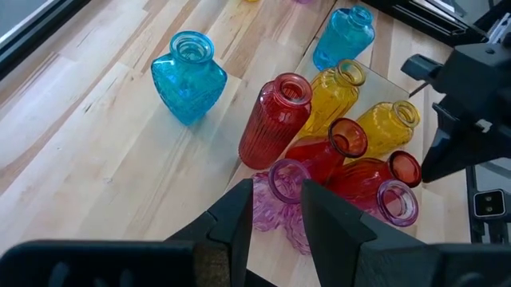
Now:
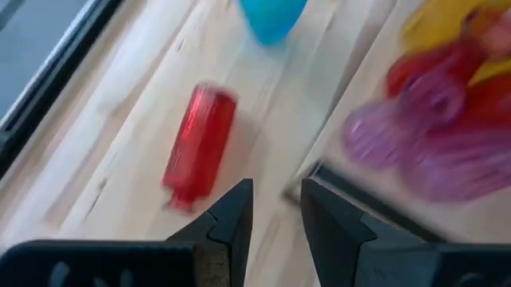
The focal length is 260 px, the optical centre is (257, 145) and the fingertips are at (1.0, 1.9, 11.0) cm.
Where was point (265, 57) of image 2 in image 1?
[177, 122]
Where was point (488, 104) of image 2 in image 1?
[355, 181]
